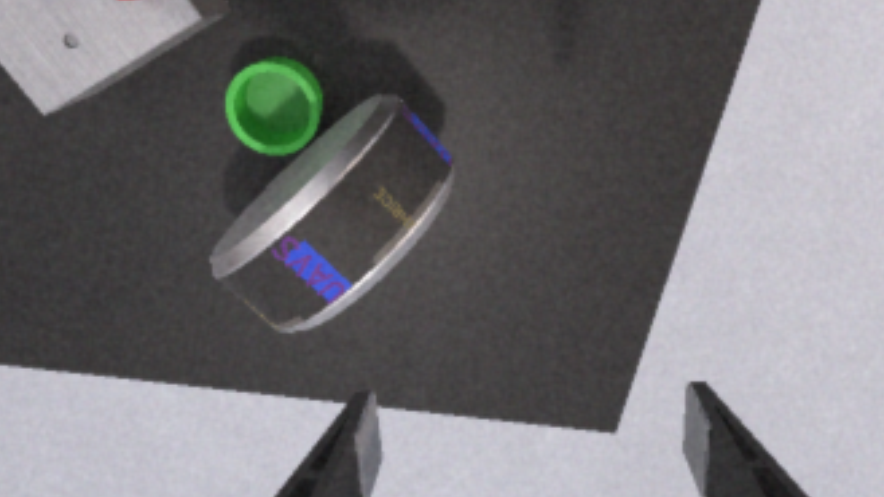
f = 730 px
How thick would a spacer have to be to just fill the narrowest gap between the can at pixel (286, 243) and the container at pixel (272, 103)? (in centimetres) 0.3 centimetres.
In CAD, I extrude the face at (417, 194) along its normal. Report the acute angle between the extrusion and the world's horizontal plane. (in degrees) 45°.
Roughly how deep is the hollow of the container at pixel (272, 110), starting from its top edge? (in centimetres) 2.3 centimetres.
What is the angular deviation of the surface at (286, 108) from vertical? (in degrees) 90°.
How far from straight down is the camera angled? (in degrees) 20°.
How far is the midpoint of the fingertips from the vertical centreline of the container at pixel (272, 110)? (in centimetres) 7.0 centimetres.
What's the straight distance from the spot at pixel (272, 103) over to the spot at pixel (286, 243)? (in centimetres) 8.7 centimetres.
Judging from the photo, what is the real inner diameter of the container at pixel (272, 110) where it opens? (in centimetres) 2.5 centimetres.
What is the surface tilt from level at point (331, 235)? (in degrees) 7°.
